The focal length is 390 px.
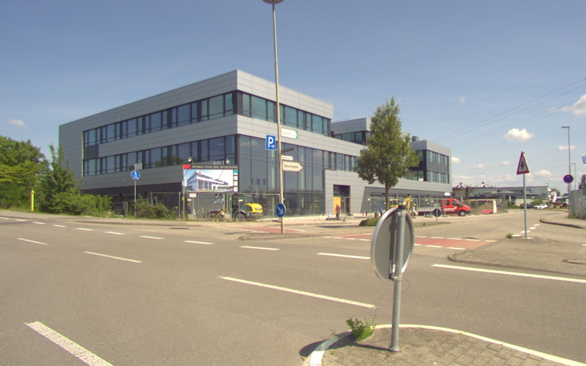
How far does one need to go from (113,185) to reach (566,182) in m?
51.3

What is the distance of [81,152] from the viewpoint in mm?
59600

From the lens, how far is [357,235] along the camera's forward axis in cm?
1710

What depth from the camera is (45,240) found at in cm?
1504

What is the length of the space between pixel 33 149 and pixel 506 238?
46144 mm

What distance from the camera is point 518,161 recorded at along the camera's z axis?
12435 millimetres

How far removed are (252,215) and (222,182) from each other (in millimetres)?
4177

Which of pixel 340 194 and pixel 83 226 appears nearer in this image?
pixel 83 226

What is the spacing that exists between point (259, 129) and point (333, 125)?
82.8 feet

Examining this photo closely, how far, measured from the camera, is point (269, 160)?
4261 centimetres

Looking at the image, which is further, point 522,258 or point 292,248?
point 292,248

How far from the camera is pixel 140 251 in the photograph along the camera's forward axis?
11.3m

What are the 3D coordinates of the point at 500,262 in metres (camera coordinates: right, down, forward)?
(4.30, 1.59, 7.90)

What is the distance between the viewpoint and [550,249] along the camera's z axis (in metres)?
10.1

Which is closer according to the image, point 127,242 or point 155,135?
point 127,242

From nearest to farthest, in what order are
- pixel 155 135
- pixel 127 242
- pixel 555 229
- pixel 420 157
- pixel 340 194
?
pixel 127 242, pixel 555 229, pixel 420 157, pixel 155 135, pixel 340 194

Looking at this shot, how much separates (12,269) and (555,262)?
37.7 ft

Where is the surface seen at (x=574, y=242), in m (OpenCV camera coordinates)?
(8.64, 1.78, 11.69)

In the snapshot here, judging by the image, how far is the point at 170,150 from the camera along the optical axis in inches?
1817

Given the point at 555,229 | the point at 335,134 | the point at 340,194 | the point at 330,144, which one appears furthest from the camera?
the point at 335,134

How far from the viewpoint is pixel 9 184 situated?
3853 centimetres

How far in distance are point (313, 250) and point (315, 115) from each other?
133ft

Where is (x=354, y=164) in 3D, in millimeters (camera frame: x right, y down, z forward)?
(3699, -1033, 23041)
